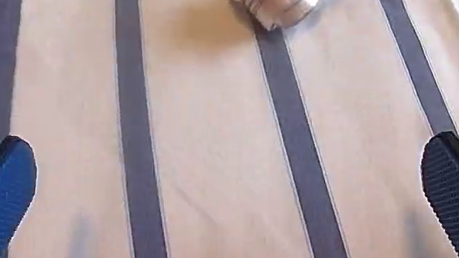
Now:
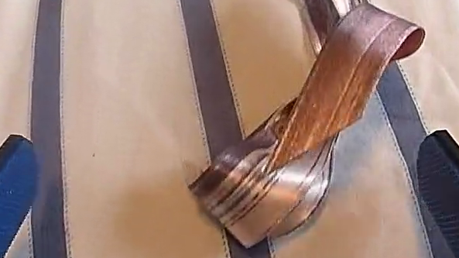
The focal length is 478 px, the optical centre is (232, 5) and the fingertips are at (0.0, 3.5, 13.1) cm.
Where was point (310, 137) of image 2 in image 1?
out of view
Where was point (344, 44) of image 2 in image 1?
out of view
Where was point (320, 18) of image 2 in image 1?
out of view
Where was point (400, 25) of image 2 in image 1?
out of view
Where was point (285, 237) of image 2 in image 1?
[295, 28]
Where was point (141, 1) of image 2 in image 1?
out of view
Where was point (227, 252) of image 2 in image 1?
[256, 42]
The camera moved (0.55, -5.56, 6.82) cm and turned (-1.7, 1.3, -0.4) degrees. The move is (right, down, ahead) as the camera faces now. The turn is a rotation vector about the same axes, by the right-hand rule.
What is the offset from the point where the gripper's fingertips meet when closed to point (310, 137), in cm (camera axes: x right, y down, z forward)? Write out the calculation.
Match in image 1: out of view, so can't triangulate
Depth by eye ~ 10.3 cm
Right of the camera = (x - centre x) * depth / focal length = (310 - 232) * 10.3 / 478 = 1.7 cm
Down from the camera = (y - centre y) * depth / focal length = (137 - 5) * 10.3 / 478 = 2.8 cm
From the fingertips = (right, down, depth) - fingertips = (1.7, 2.8, 10.3) - (0.0, 3.5, 13.1) = (1.7, -0.7, -2.8) cm
Would closing now pinch that exact spot? maybe
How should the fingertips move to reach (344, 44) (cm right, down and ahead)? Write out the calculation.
Match in image 1: out of view, so can't triangulate
Depth by eye ~ 11.1 cm
Right of the camera = (x - centre x) * depth / focal length = (344 - 232) * 11.1 / 478 = 2.6 cm
Down from the camera = (y - centre y) * depth / focal length = (44 - 5) * 11.1 / 478 = 0.9 cm
From the fingertips = (right, down, depth) - fingertips = (2.6, 0.9, 11.1) - (0.0, 3.5, 13.1) = (2.6, -2.6, -2.0) cm
Would closing now pinch that exact spot? no
